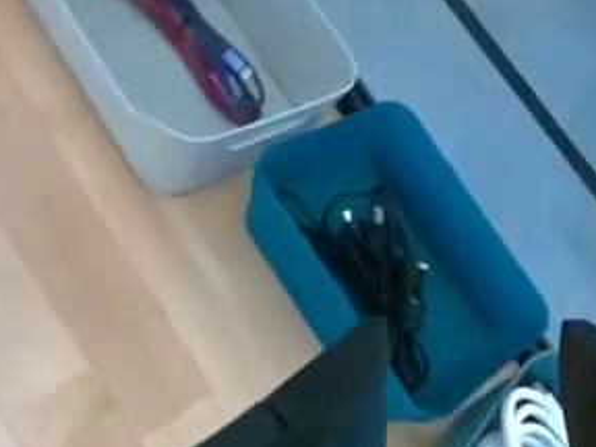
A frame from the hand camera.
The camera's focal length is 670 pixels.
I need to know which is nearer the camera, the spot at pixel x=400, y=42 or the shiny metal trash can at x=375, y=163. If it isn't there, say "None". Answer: None
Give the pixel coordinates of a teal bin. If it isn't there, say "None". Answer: x=462, y=257
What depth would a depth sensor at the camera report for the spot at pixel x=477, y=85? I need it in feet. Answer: About 5.9 feet.
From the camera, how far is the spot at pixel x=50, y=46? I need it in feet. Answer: About 1.5 feet.
